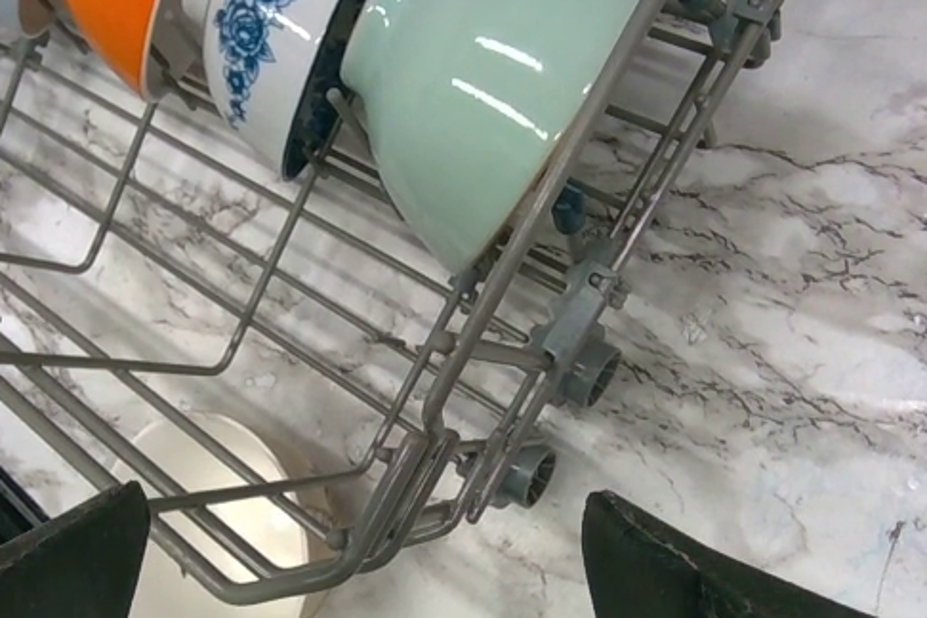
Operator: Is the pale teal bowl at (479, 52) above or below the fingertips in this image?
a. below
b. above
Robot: b. above
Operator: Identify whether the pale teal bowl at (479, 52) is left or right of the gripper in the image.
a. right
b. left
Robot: a. right
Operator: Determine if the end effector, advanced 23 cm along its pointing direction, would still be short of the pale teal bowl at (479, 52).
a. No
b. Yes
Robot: a. No
